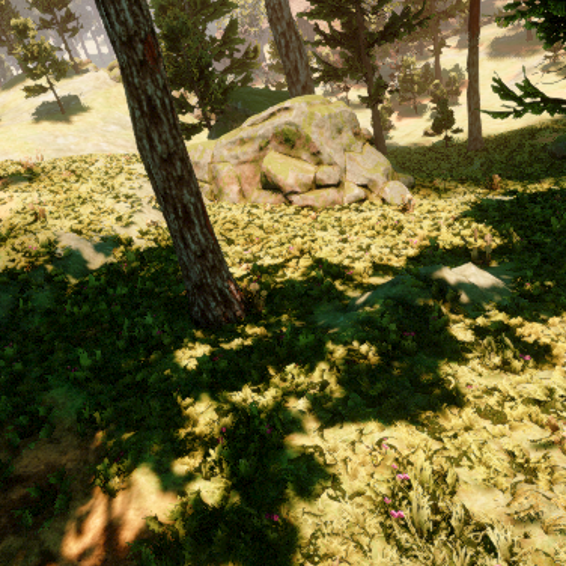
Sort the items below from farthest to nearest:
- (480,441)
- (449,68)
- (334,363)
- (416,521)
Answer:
(449,68)
(334,363)
(480,441)
(416,521)

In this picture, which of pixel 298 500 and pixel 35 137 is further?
pixel 35 137

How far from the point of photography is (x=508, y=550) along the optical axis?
4272 mm

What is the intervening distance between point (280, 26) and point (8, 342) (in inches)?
927

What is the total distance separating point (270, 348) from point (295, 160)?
36.6 ft

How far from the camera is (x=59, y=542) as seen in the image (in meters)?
5.23

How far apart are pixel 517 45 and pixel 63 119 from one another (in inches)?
2248

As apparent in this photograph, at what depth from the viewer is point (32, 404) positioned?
7.59 m

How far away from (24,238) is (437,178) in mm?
16538

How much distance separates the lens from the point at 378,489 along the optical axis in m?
5.31

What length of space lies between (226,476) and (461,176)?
2042 cm

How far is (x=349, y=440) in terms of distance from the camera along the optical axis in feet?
19.5

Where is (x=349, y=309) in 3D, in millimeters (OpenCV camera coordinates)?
(1193, 443, 9235)

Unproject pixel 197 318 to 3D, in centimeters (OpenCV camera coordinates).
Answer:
(-160, 62, 887)

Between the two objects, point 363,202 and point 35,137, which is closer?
point 363,202

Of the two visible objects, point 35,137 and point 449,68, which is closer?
point 35,137

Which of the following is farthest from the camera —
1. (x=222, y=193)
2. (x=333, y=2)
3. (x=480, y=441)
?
(x=333, y=2)

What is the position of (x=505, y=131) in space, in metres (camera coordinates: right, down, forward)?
(15.56, -10.92, 35.42)

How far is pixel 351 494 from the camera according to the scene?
5256 millimetres

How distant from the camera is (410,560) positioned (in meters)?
4.59

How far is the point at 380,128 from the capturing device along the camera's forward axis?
3519 cm

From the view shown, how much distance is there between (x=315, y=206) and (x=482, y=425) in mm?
11565

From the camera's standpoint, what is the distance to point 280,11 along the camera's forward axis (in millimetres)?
25488
